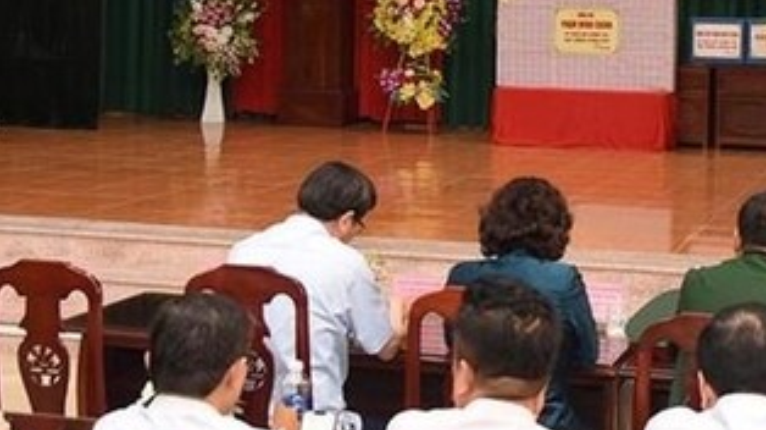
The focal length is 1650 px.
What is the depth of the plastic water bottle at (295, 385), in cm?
331.4
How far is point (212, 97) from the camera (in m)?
12.039
